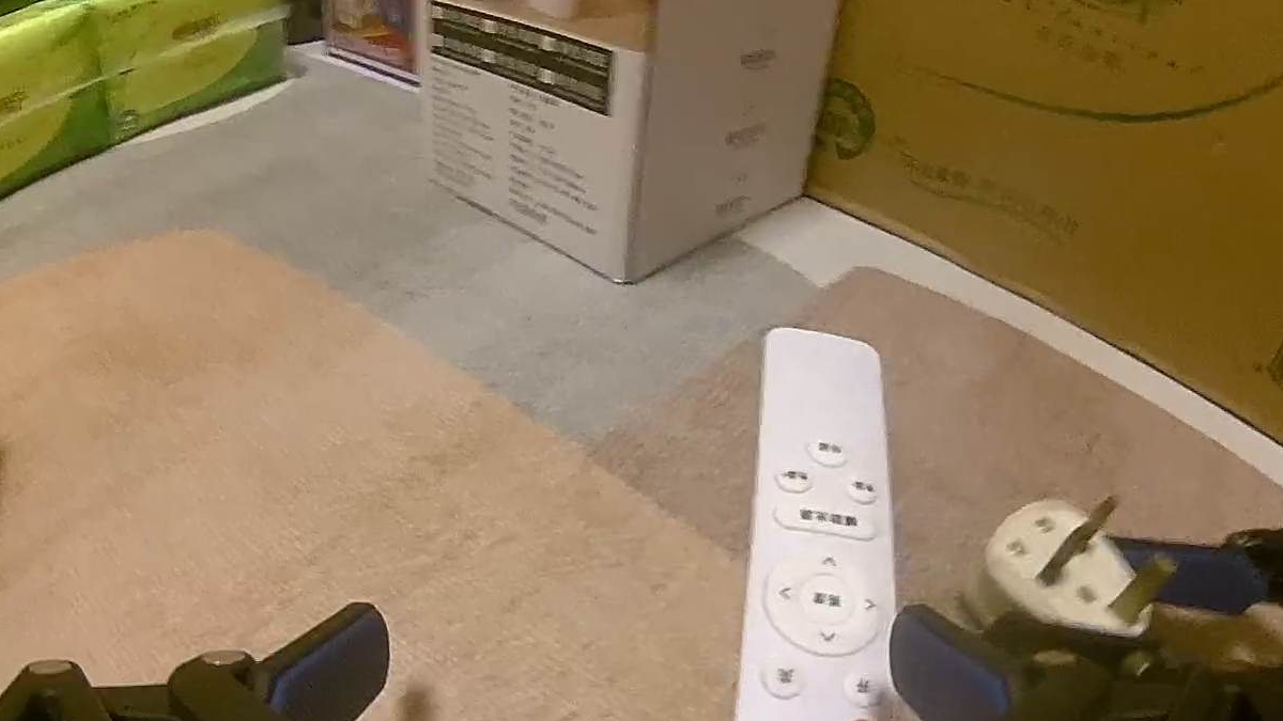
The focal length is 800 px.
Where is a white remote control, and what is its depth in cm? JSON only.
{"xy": [814, 703], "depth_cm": 17.3}
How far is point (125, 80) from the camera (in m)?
0.363
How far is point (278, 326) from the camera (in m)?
0.268
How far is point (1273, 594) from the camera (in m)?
0.155
